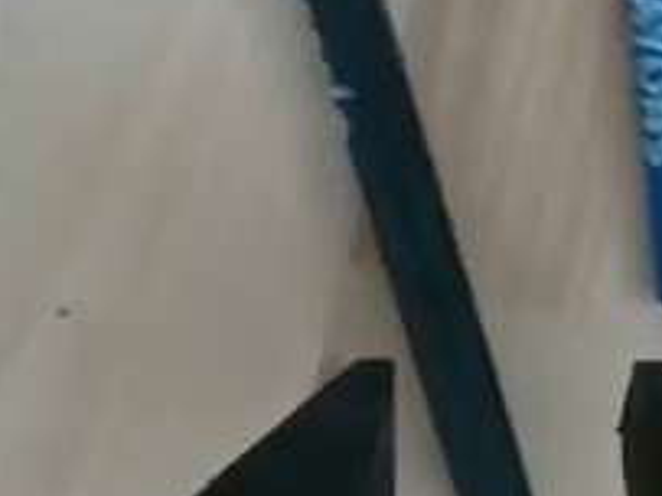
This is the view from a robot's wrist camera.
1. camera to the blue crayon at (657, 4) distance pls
The blue crayon at (657, 4) sits about 0.136 m away.
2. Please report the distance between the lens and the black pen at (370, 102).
0.134 m from the camera.
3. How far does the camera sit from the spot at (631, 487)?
Roughly 0.099 m from the viewpoint.
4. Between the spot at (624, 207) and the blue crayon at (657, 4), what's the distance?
Straight line: 0.028 m.
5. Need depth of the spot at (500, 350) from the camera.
About 0.142 m from the camera.
